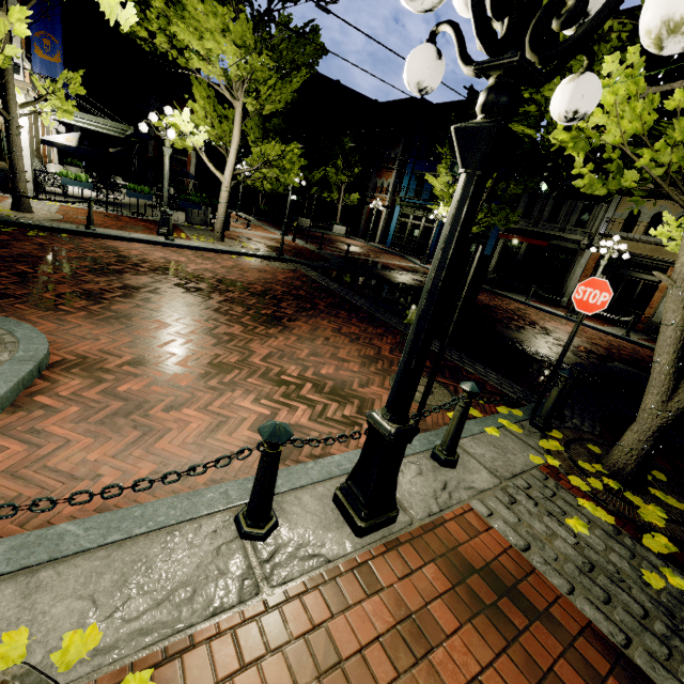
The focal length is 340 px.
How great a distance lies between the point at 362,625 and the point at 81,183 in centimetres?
1565

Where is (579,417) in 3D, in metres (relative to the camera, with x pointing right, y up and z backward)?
(3.69, -1.17, -5.31)

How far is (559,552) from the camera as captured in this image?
271 centimetres

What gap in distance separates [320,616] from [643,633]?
7.08 feet

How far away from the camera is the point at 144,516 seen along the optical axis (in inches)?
86.2

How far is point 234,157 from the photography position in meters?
11.4

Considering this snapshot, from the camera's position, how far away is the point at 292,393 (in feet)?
14.0

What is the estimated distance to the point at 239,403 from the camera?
12.5 ft

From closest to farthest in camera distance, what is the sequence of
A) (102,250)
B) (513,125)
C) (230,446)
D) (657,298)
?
(230,446) < (513,125) < (102,250) < (657,298)

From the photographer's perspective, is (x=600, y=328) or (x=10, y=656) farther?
(x=600, y=328)

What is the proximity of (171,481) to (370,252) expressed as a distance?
22796 mm

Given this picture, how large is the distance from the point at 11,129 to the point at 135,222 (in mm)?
3878

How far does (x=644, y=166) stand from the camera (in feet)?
11.1

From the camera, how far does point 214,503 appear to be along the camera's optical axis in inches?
94.2

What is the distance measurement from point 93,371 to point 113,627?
2.87 metres

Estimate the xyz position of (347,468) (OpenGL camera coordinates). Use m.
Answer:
(0.05, -1.12, -3.03)

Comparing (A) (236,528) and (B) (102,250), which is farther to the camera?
(B) (102,250)

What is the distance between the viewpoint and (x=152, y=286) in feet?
22.2

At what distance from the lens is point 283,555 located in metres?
2.18

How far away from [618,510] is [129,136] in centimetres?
3334

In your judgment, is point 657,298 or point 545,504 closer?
point 545,504

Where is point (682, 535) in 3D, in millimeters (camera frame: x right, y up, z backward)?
(3198, -1822, -3213)

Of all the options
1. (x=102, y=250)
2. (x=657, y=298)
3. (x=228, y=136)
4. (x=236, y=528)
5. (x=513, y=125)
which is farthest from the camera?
(x=657, y=298)
